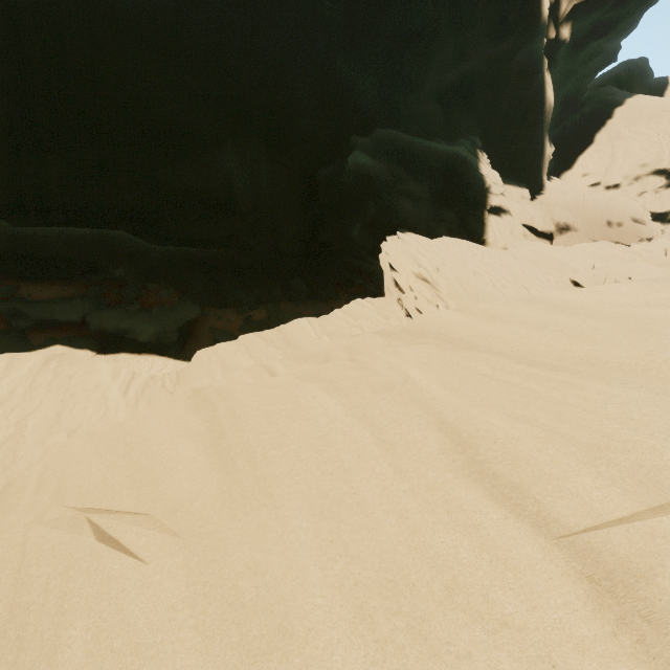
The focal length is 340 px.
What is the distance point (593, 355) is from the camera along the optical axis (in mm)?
3404

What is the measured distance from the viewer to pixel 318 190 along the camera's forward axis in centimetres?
2450

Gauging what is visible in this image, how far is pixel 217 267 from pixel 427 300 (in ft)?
53.3

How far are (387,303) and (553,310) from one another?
473 inches

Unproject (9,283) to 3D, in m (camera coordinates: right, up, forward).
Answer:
(-18.39, 2.93, 18.95)

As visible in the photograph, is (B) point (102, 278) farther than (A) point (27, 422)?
Yes

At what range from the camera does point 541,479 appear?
2277 millimetres

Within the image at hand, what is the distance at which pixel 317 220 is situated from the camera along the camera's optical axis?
25891 mm

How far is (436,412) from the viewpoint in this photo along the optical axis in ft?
9.83

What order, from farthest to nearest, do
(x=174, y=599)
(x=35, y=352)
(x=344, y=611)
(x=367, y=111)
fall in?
(x=367, y=111) > (x=35, y=352) > (x=174, y=599) > (x=344, y=611)

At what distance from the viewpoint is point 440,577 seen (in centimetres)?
215

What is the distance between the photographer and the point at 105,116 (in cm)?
1583

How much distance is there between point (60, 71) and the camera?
47.6 feet

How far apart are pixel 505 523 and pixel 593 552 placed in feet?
1.48

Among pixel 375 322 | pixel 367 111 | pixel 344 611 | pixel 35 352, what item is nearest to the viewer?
pixel 344 611

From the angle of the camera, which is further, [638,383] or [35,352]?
[35,352]

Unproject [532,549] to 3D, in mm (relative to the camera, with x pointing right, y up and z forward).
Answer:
(1184, -1284, 2010)

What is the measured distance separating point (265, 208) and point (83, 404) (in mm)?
16850

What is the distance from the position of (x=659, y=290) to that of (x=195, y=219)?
19544 mm

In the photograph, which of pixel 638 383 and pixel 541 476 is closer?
pixel 541 476

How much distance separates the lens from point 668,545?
1.75 metres

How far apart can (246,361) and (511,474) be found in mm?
10294

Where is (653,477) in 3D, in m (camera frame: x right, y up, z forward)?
(1.99, -0.89, 2.09)
